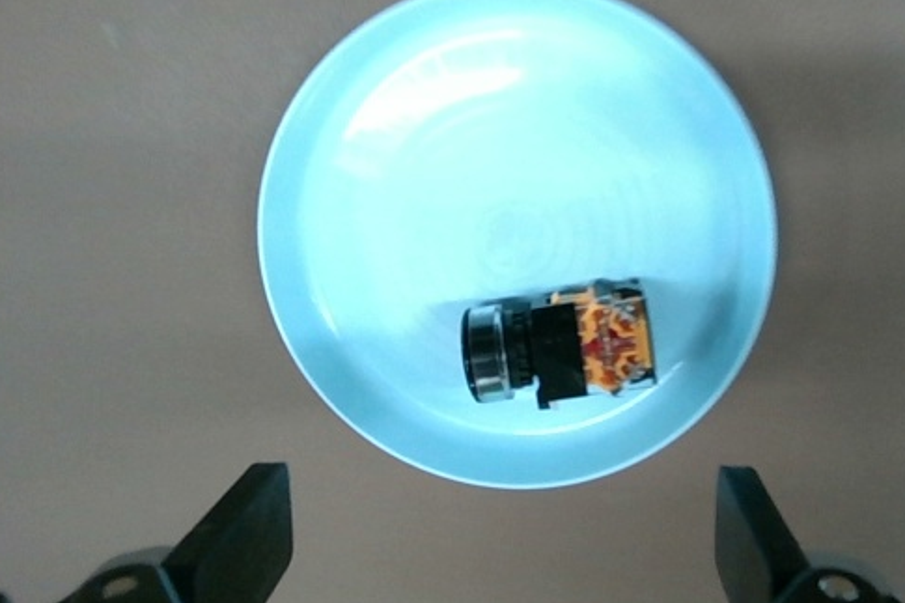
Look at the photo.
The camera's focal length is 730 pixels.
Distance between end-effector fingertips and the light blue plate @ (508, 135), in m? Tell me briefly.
0.139 m in a straight line.
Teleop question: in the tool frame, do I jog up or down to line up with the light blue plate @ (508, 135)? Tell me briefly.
Go up.
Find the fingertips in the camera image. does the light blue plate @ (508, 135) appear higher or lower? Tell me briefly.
The light blue plate @ (508, 135) is higher in the camera image.
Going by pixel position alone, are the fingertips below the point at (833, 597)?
No.
